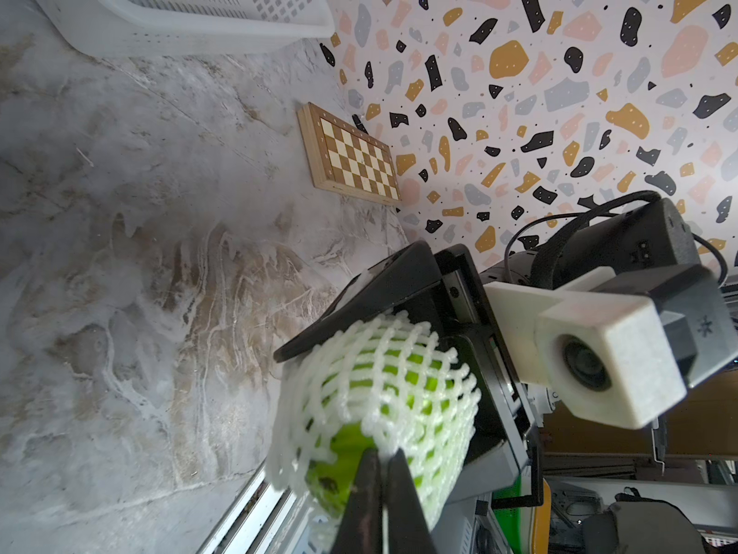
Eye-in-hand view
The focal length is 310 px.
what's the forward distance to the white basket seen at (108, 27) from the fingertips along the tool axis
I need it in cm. Roughly 23.6 cm.
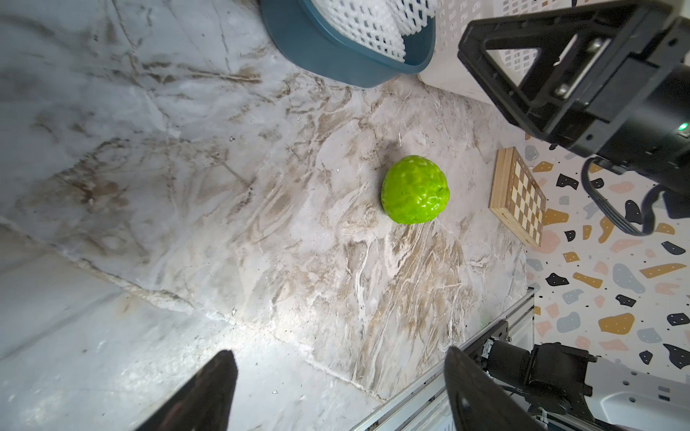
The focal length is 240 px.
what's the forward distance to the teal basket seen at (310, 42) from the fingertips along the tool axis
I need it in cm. Roughly 15.8 cm.
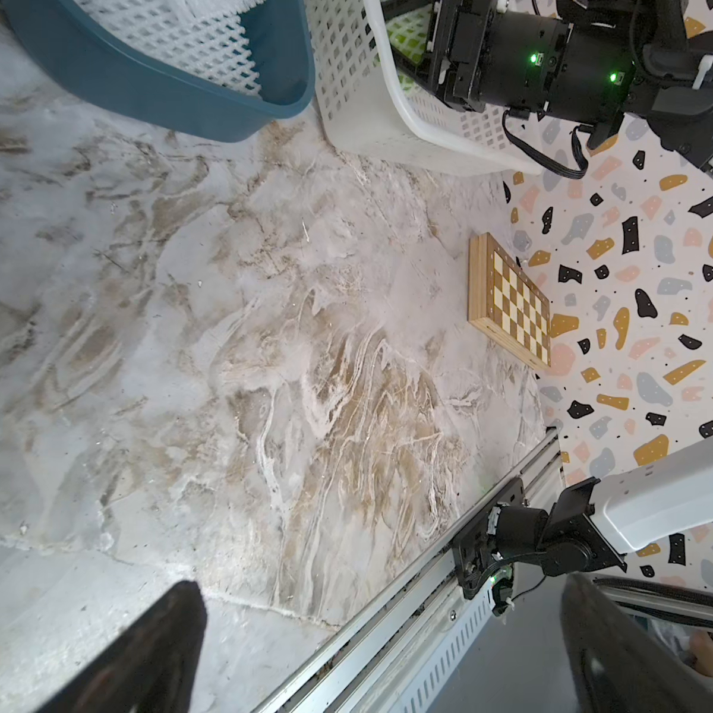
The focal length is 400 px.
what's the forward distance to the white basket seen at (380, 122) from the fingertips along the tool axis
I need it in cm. Roughly 29.9 cm.
